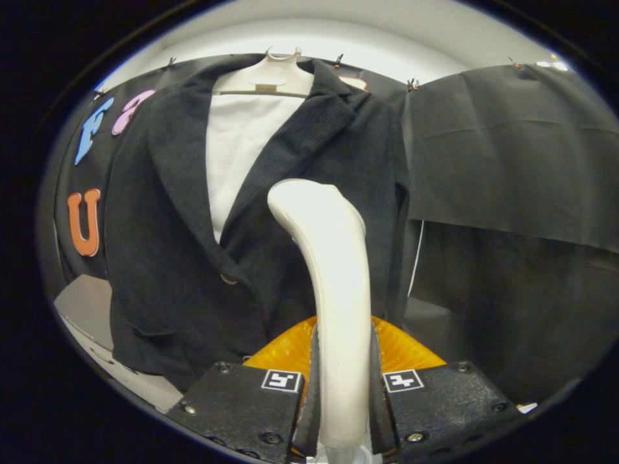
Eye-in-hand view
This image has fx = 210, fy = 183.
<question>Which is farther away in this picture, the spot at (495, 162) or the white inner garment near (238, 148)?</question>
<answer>The spot at (495, 162)</answer>
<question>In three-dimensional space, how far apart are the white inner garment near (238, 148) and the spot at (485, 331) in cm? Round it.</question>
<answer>About 85 cm</answer>
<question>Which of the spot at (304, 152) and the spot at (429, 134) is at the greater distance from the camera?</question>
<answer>The spot at (429, 134)</answer>
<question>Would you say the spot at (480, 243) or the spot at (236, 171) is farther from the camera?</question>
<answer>The spot at (480, 243)</answer>
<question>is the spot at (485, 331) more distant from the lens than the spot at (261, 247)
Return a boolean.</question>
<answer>True</answer>
